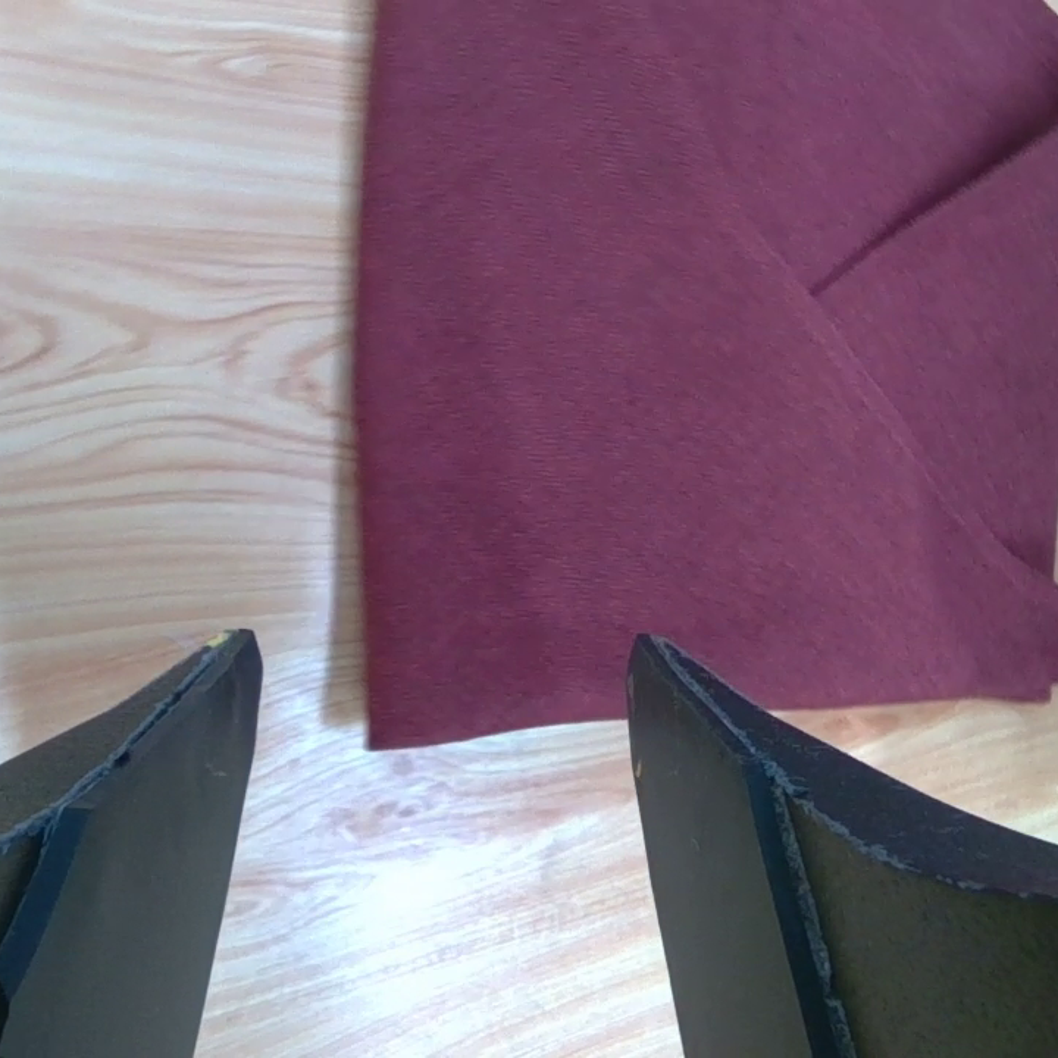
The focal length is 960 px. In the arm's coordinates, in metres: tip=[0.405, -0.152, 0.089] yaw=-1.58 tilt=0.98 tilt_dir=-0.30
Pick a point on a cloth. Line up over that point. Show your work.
Cloth: at (731, 207)
Spot straight below the gripper: (309, 632)
Error right in the image ~ 0.115 m
Error up in the image ~ 0.116 m
Image right, in the arm's axes = (cos(yaw), sin(yaw)) = (cos(-1.58), sin(-1.58)) = (-0.009, -1.000)
Image up, in the arm's axes = (-sin(yaw), cos(yaw)) = (1.000, -0.009)
Move = error right * image right + error up * image up = 0.115 * (-0.009, -1.000) + 0.116 * (1.000, -0.009) = (0.115, -0.116) m
Target = tip + move = (0.405, -0.152) + (0.115, -0.116) = (0.520, -0.268) m
Length of the move = sqrt(0.115**2 + (-0.116)**2) = 0.163 m
Already lined up (within 0.02 m)? 0.163 >= 0.02, so no
